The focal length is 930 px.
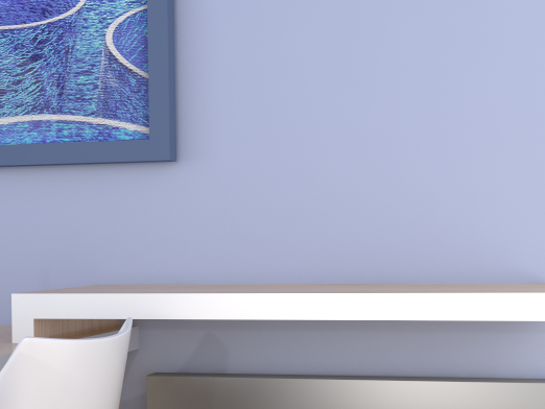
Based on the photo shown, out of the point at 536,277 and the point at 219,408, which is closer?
the point at 536,277

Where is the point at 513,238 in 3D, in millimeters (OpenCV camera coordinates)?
(645, 90, 2436)

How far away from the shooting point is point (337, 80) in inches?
102

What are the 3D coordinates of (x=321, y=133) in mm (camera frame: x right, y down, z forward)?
(137, -200, 2604)

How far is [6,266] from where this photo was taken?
9.43 feet

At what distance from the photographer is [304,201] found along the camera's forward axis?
2.61m

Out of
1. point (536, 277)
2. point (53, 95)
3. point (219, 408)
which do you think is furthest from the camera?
point (53, 95)

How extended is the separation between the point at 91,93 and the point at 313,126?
25.6 inches

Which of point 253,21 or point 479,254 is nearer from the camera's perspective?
point 479,254

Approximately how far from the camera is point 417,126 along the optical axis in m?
2.52

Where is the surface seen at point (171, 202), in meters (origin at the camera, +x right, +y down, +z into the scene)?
(-0.29, 0.00, 2.73)

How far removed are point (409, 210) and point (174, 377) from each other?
31.8 inches

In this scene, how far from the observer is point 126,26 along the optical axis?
271cm

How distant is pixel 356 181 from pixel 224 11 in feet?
2.04

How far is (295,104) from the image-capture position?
263cm

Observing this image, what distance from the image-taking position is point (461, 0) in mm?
2500

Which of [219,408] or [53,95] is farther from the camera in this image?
[53,95]

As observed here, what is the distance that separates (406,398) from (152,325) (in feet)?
2.57

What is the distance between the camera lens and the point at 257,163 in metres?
2.66

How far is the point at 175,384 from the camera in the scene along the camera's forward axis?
8.59 ft

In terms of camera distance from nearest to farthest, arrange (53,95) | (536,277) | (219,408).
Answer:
(536,277)
(219,408)
(53,95)

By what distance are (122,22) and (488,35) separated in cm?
103

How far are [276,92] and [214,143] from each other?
0.23 meters
